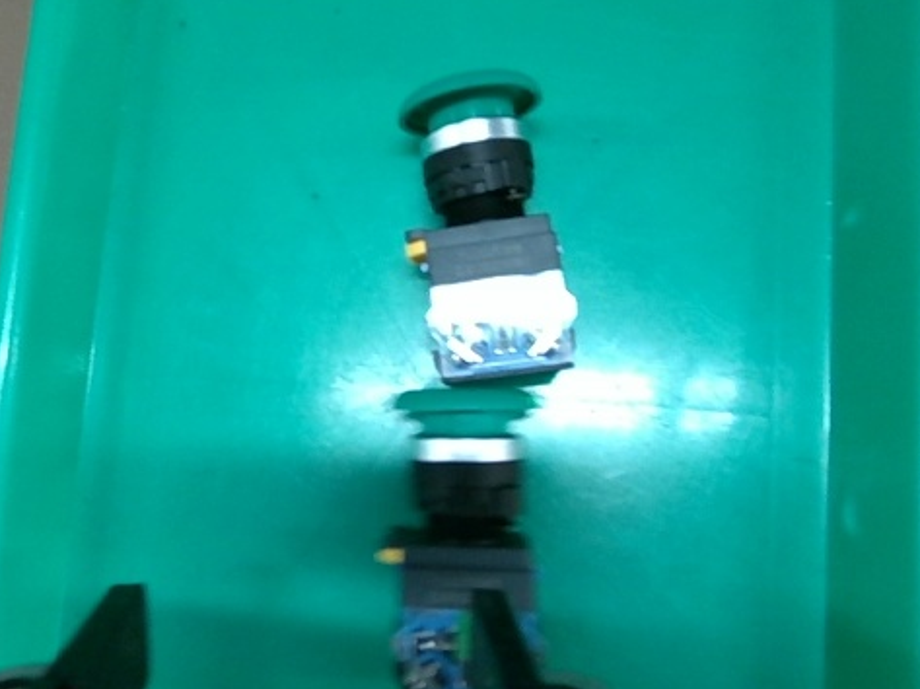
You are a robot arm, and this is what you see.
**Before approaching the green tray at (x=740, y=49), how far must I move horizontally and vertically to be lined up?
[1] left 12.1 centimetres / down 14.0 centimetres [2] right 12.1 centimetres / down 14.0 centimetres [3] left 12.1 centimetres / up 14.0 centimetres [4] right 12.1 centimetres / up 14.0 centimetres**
4

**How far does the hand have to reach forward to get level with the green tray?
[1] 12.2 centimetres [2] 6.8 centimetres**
2

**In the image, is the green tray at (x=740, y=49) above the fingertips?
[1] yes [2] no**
1

